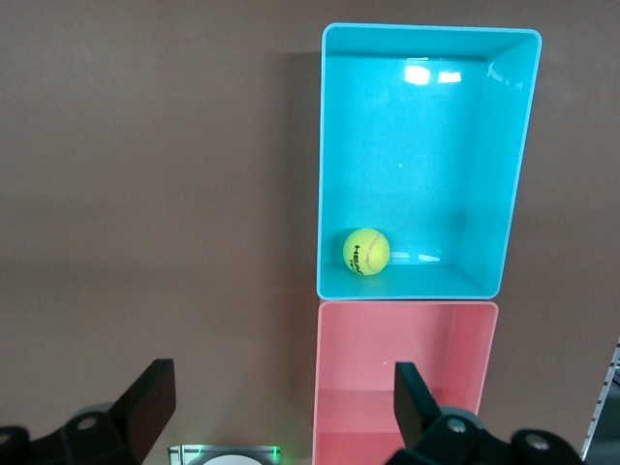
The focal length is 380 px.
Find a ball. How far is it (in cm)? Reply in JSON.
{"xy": [365, 252], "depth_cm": 52.8}
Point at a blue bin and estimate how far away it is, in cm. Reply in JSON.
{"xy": [505, 174], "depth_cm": 46.6}
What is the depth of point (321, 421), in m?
0.664
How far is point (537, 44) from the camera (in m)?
0.402
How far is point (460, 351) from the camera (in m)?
0.597
